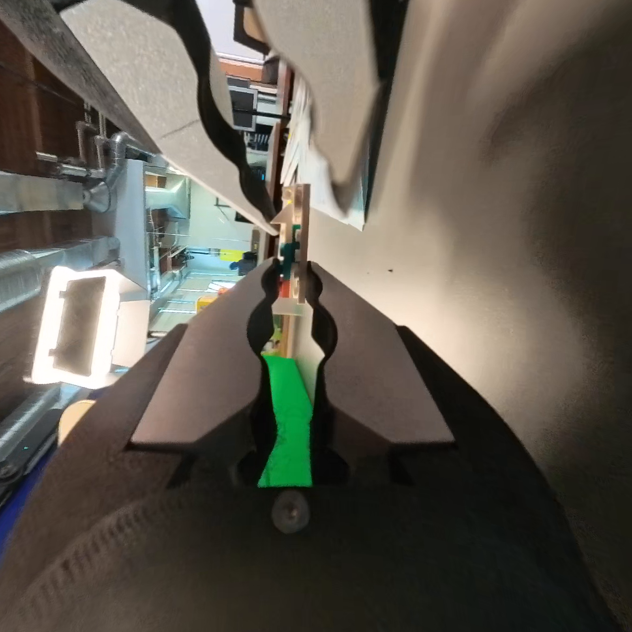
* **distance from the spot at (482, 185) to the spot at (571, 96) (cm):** 3
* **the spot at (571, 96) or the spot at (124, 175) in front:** spot at (571, 96)
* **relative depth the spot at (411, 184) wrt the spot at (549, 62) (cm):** 7
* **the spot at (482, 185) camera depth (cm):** 11
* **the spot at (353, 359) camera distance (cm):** 9
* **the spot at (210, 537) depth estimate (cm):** 5
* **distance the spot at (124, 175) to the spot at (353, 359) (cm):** 555
